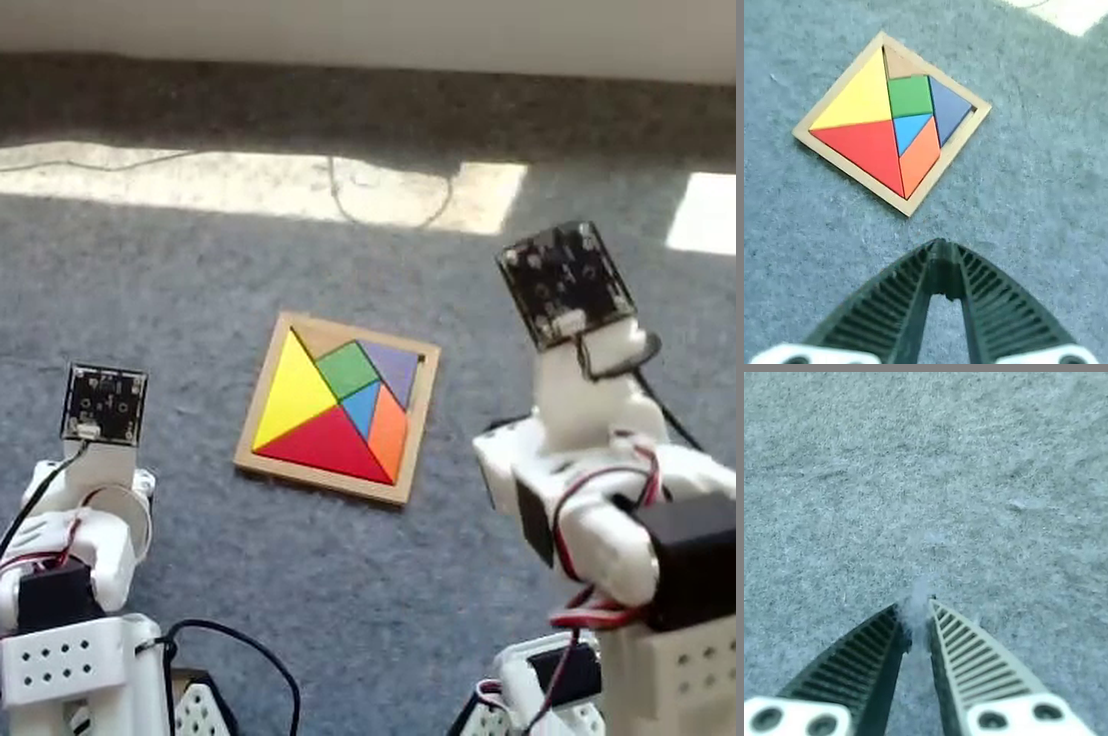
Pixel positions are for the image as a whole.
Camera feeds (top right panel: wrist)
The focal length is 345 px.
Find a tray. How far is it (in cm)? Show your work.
Pixel: (853, 169)
Edges: (836, 81), (951, 162)
Apparent size = √((951 − 836)² + (162 − 81)²) = 141 px
True size ≈ 11.9 cm
Depth = focal length × true size ÷ apparent size = 345 × 11.9 ÷ 141 = 29.1 cm
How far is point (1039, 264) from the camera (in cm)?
29.0
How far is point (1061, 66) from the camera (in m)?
0.32
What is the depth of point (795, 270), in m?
0.27
